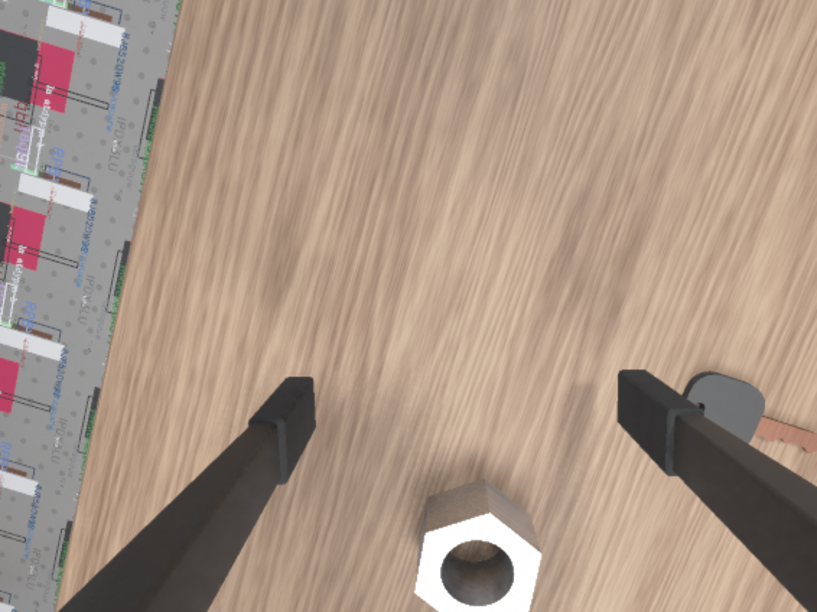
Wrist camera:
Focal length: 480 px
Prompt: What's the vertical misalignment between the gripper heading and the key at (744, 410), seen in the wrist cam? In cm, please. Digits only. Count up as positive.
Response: -1.4

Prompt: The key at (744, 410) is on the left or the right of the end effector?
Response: right

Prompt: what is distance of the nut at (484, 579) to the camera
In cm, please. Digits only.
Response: 17.1

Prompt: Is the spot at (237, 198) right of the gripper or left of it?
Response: left

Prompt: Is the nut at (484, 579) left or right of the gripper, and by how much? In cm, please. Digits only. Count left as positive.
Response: -0.9

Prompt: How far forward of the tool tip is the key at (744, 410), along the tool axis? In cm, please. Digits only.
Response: 2.6

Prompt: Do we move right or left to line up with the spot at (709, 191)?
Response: right

